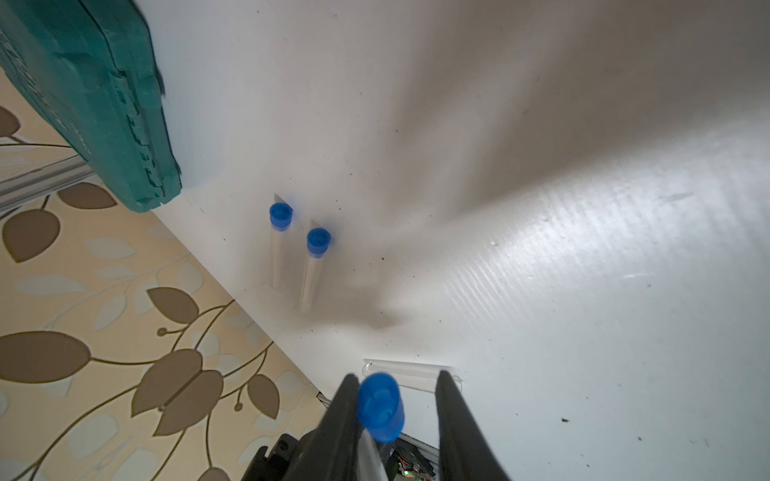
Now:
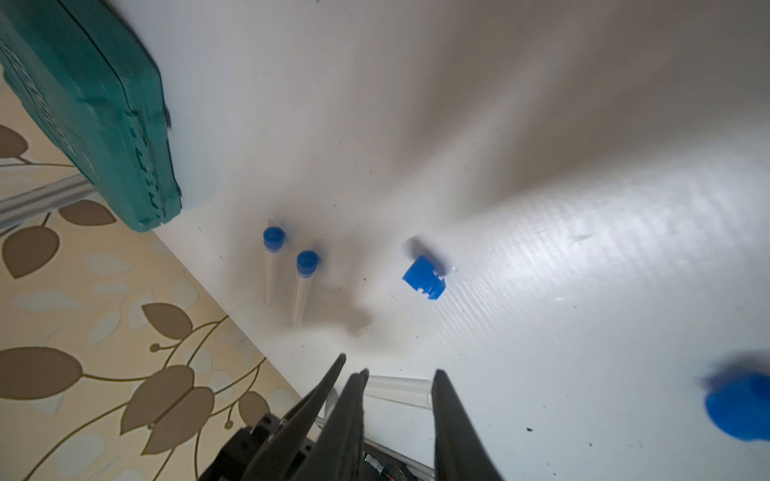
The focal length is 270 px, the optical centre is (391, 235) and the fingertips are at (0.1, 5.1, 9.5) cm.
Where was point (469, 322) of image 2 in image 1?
[505, 304]
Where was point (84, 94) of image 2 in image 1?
[61, 47]
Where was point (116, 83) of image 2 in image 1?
[98, 36]
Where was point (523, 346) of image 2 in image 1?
[571, 332]
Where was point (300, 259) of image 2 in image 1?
[311, 238]
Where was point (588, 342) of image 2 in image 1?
[659, 327]
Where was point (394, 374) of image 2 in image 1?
[411, 359]
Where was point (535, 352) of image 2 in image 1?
[586, 338]
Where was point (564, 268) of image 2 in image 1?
[643, 238]
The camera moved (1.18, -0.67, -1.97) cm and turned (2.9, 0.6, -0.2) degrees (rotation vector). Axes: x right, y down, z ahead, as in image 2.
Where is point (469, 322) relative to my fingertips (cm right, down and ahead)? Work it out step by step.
Match in image 1: (505, 304)
Lens distortion: small
Corrected for the turn = (505, 304) rotated by (-2.9, -0.6, 0.2) degrees = (503, 319)
Parallax in x = 503 - 469 = 34 px
Pixels from centre = 503 - 391 = 112 px
Depth = (focal length * move right - pixels from centre * move ahead) / parallax = (270 * 1.18 - 112 * (-1.97)) / 34 = (318.6 - (-220.64)) / 34 = 539.24 / 34 = 15.9 cm
Right of the camera: about 4.6 cm
Down from the camera: about 4.8 cm
Offset = (right, down, depth) - fingertips = (4.6, 4.8, 15.9) - (0.1, 5.1, 9.5) = (4.5, -0.3, 6.4) cm
Between the fingers? no
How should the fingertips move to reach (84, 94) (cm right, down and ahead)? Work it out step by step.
Match in image 1: (61, 47)
Lens distortion: small
Corrected for the turn = (61, 47) rotated by (-2.9, -0.6, 0.2) degrees = (66, 63)
Parallax in y = 63 - 94 = -31 px
Pixels from centre = 63 - 235 = -172 px
Depth = (focal length * move down - pixels from centre * move ahead) / parallax = (270 * (-0.67) - (-172) * (-1.97)) / (-31) = (-180.9 - 338.84) / (-31) = -519.74 / (-31) = 16.8 cm
Right of the camera: about -19.2 cm
Down from the camera: about -8.2 cm
Offset = (right, down, depth) - fingertips = (-19.2, -8.2, 16.8) - (0.1, 5.1, 9.5) = (-19.3, -13.3, 7.3) cm
Between the fingers? no
